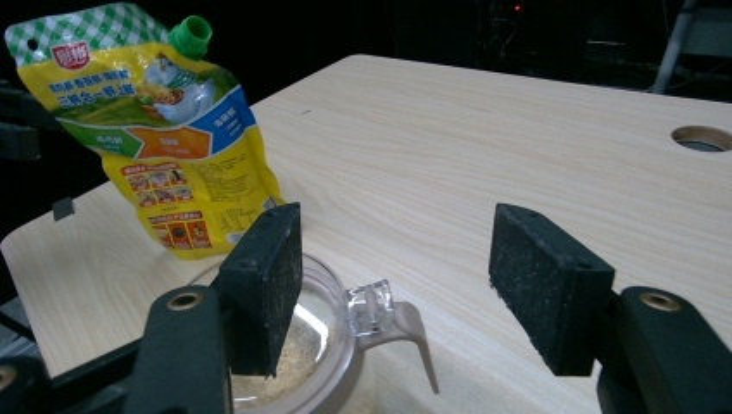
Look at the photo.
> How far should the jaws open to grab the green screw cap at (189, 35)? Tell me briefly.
25 mm or so.
